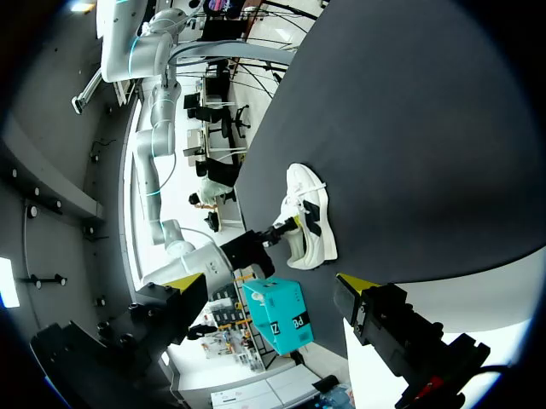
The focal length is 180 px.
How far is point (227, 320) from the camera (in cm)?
257.2
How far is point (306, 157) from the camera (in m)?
0.496
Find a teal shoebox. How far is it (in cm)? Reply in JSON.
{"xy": [277, 308], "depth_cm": 59.3}
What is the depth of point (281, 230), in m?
0.413
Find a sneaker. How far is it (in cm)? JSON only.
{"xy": [311, 242], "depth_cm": 41.8}
